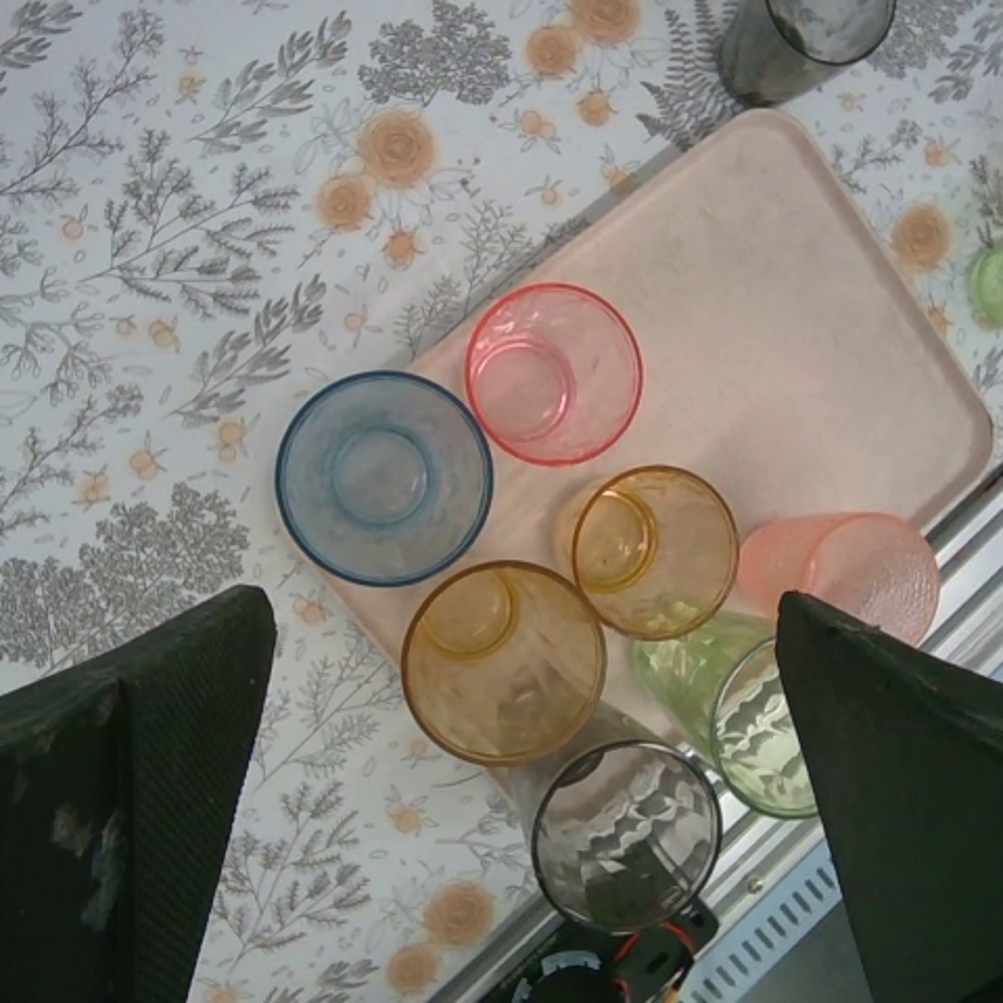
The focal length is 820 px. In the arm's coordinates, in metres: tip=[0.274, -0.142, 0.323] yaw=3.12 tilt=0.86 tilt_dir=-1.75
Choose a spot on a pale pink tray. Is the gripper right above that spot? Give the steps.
Pale pink tray: pixel (774, 356)
Spot straight below the gripper: (446, 541)
Offset right in the picture: about 0.208 m
Offset up in the picture: about 0.101 m
Picture right, in the arm's axes = (cos(yaw), sin(yaw)) = (cos(3.12), sin(3.12)) = (-1.000, 0.022)
Picture up, in the arm's axes = (-sin(yaw), cos(yaw)) = (-0.022, -1.000)
Move = offset right * picture right + offset up * picture up = 0.208 * (-1.000, 0.022) + 0.101 * (-0.022, -1.000) = (-0.210, -0.096) m
New position = tip + move = (0.274, -0.142) + (-0.210, -0.096) = (0.064, -0.238) m
Distance to move = sqrt((-0.210)^2 + (-0.096)^2) = 0.231 m
Lined up (within 0.02 m)? 0.231 >= 0.02, so no
